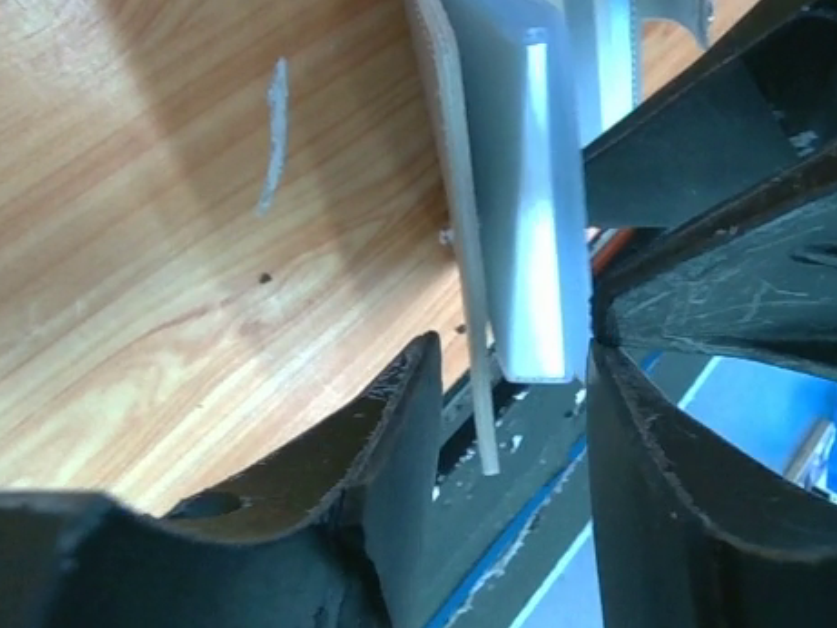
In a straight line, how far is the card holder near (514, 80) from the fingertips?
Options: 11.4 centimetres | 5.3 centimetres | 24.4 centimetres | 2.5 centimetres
5.3 centimetres
